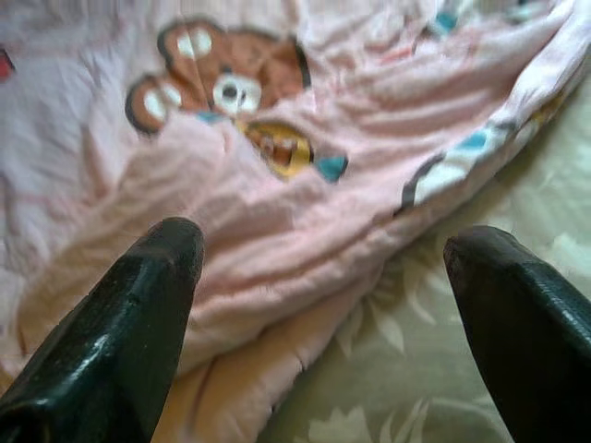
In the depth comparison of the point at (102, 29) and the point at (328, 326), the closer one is the point at (328, 326).
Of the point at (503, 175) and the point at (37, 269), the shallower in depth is the point at (37, 269).
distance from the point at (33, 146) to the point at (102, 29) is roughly 0.143 metres
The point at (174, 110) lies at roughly 0.331 metres from the camera.
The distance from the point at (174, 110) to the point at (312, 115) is 0.126 metres.
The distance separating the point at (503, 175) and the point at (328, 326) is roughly 0.212 metres.
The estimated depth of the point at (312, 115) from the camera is 0.298 metres.
